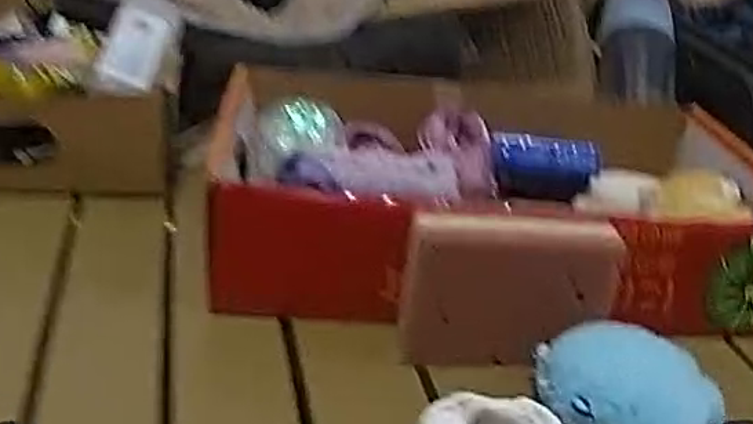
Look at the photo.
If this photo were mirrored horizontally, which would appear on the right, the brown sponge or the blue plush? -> the brown sponge
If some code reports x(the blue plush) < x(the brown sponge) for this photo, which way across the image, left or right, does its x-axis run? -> left
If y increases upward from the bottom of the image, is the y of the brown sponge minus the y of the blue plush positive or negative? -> positive
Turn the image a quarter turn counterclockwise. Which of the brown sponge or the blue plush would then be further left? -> the brown sponge
